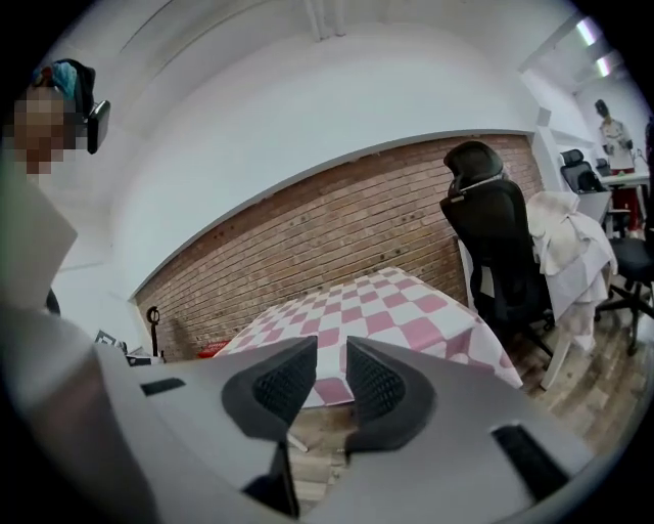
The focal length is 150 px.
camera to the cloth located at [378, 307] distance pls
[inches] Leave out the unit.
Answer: 17.7
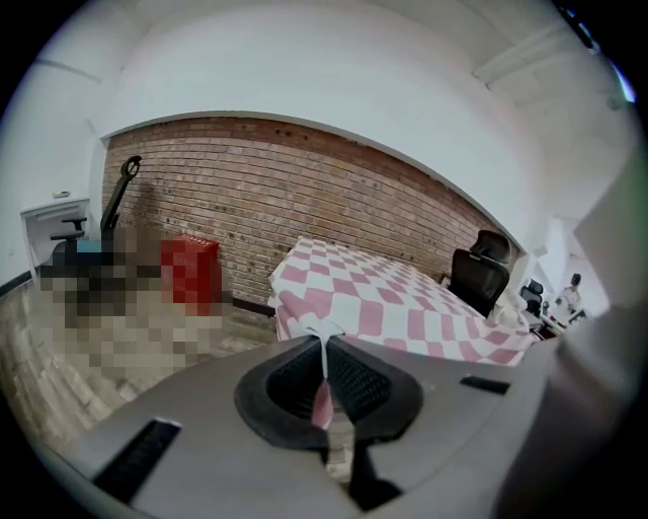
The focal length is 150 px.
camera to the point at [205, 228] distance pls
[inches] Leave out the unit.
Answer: 39.9
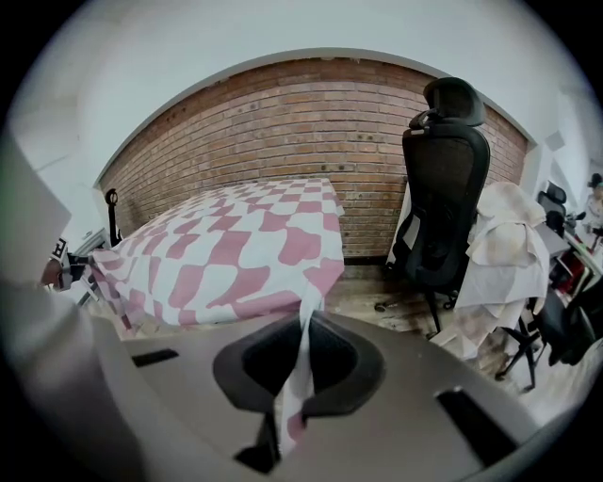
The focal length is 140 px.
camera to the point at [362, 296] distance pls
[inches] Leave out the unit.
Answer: 38.4
